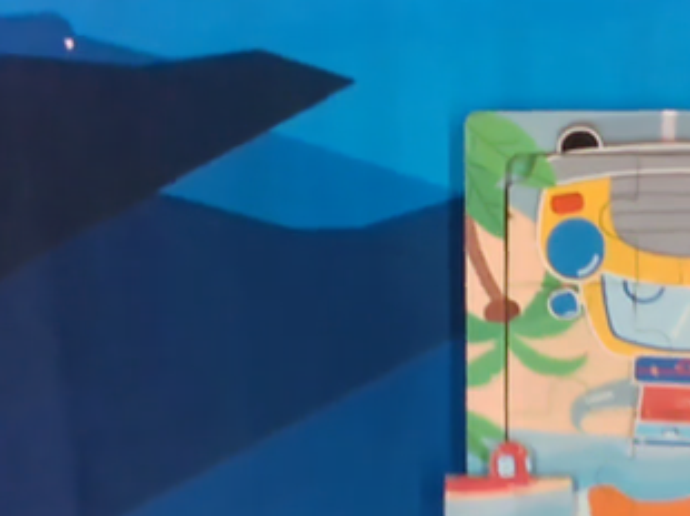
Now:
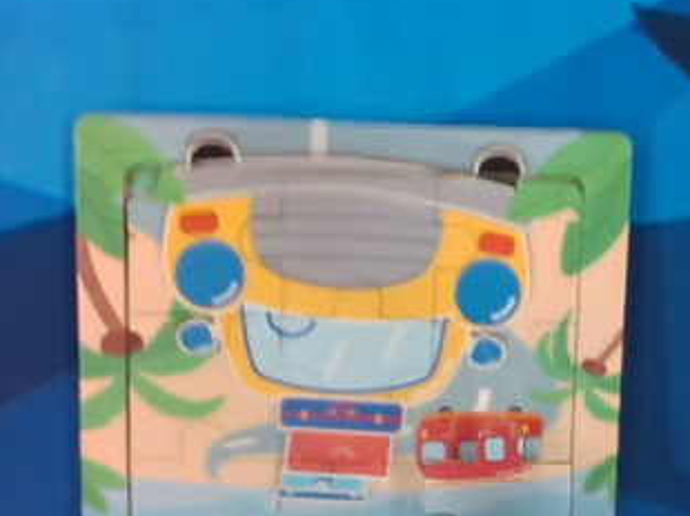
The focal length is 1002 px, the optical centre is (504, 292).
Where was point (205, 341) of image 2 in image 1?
[571, 308]
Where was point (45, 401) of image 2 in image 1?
[433, 363]
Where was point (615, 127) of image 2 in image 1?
out of view
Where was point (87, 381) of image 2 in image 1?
[473, 345]
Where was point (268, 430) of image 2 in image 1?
[624, 385]
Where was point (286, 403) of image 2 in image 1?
[639, 361]
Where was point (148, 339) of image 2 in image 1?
[523, 306]
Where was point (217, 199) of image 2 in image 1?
[582, 182]
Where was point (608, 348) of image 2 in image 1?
out of view
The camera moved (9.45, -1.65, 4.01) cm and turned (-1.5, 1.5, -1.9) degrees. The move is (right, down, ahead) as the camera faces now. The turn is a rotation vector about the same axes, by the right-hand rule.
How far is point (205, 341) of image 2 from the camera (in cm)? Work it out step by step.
In image 1: (571, 308)
Lens distortion: small
Without the rotation = (571, 308) rotated by (1.5, -1.5, 1.9) degrees = (545, 284)
Parallax in x = 545 - 205 = 340 px
Pixels from centre = 545 - 504 = 41 px
Depth = (focal length * move right - pixels from centre * move ahead) / parallax = (1002 * 9.45 - 41 * 4.01) / 340 = (9468.9 - 164.41) / 340 = 9304.49 / 340 = 27.4 cm
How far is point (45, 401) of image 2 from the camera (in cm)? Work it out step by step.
In image 1: (433, 363)
Lens distortion: small
Without the rotation = (433, 363) rotated by (1.5, -1.5, 1.9) degrees = (405, 334)
Parallax in x = 405 - 45 = 360 px
Pixels from centre = 405 - 504 = -99 px
Depth = (focal length * move right - pixels from centre * move ahead) / parallax = (1002 * 9.45 - (-99) * 4.01) / 360 = (9468.9 - (-396.99)) / 360 = 9865.89 / 360 = 27.4 cm
